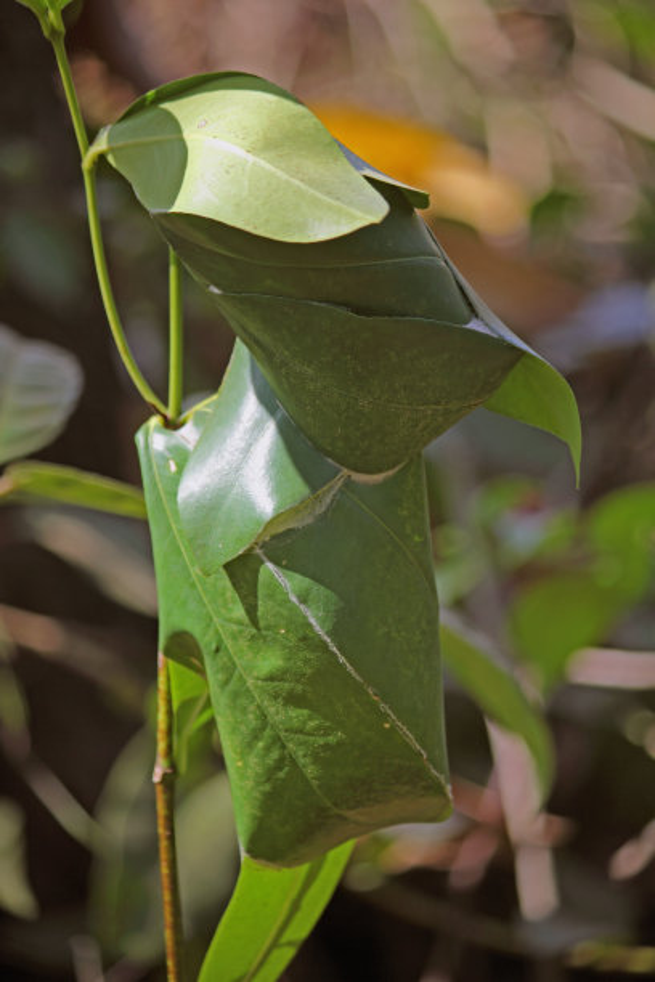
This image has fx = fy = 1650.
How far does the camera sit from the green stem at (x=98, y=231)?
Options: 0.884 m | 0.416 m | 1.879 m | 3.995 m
0.416 m
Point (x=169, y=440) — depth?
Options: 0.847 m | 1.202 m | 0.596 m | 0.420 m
0.420 m
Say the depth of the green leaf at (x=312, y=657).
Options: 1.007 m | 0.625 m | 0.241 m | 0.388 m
0.388 m
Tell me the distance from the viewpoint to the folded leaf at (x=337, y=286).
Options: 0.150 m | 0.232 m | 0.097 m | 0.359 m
0.359 m
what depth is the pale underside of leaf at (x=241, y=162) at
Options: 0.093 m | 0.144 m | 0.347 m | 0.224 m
0.347 m
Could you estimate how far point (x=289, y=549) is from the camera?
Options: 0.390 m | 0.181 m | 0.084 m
0.390 m
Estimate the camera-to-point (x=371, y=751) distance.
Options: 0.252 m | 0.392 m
0.392 m
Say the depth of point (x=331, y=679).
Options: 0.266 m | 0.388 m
0.388 m
